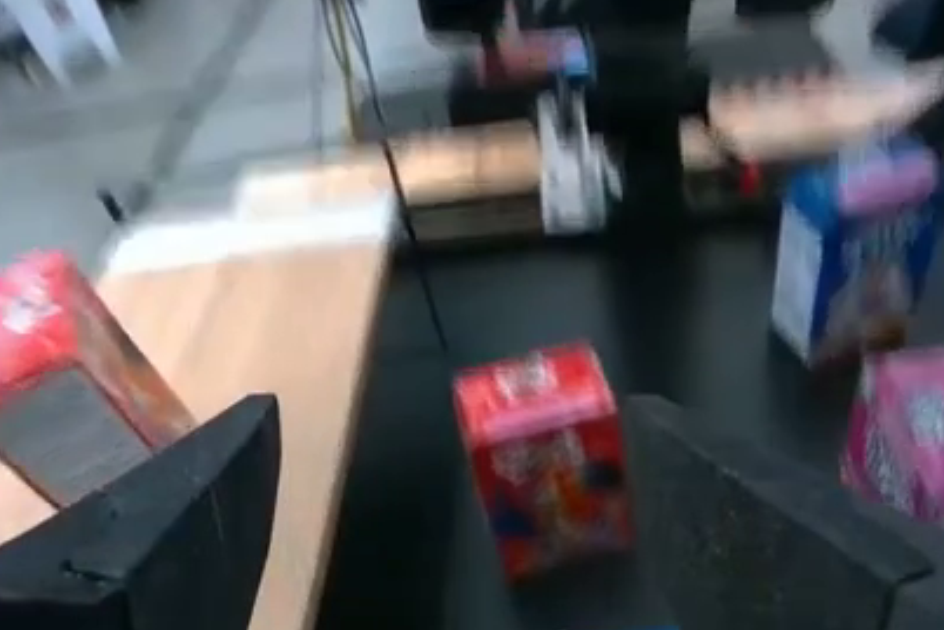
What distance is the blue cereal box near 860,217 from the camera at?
approx. 408 millimetres
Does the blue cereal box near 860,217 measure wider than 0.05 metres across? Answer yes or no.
yes
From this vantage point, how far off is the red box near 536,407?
approx. 357 millimetres
